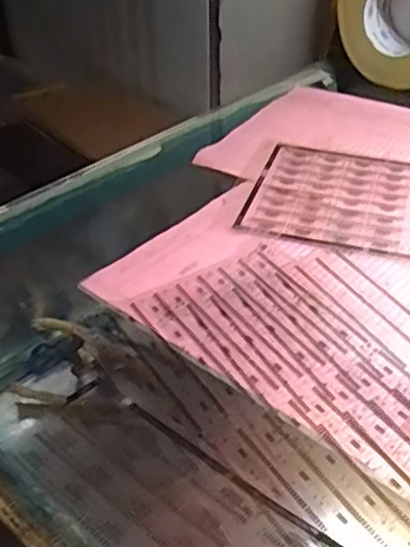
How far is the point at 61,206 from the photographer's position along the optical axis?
1.816ft

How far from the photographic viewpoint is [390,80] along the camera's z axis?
27.65 inches

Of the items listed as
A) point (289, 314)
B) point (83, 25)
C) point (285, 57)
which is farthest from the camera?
point (83, 25)

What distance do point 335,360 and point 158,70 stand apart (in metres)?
0.953

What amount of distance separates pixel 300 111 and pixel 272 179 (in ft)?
0.474

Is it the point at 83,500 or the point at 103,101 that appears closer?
the point at 83,500

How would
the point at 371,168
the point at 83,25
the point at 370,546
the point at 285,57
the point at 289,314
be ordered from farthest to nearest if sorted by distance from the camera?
the point at 83,25
the point at 285,57
the point at 371,168
the point at 289,314
the point at 370,546

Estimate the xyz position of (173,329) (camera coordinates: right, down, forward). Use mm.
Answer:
(-20, 36, 404)

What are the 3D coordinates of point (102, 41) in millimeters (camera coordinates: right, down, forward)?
(-182, -412, 1152)

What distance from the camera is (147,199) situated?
0.664 m

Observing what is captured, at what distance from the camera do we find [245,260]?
0.457 meters

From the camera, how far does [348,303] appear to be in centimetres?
41.9

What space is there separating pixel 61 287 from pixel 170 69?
689mm

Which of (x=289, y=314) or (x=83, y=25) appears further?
(x=83, y=25)

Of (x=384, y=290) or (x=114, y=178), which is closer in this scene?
(x=384, y=290)

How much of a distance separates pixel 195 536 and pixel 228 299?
0.174 meters

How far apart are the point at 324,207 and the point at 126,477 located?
0.290 metres

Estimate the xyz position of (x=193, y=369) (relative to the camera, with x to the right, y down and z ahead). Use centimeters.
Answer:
(-0.7, 5.7, 37.6)

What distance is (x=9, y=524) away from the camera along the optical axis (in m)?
0.304

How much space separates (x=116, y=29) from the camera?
1129 mm

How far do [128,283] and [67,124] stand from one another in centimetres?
88.7

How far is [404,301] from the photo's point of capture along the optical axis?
421mm

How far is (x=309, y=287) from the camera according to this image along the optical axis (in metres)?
0.435
